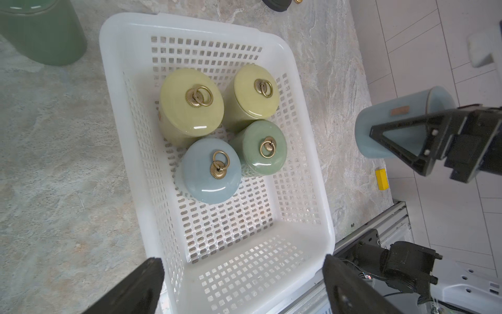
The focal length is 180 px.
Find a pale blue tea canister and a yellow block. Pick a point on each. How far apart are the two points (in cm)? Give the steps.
Pale blue tea canister: at (380, 119), depth ≈ 25.3 cm
Yellow block: at (381, 179), depth ≈ 54.8 cm
Gap across the image ≈ 25.5 cm
Depth gap = 54.8 − 25.3 = 29.5 cm
Distance = √(gap across the image² + depth gap²) = √(25.5² + 29.5²) = 39.0 cm
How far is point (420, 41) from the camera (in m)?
0.551
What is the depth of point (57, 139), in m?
0.223
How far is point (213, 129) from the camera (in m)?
0.226
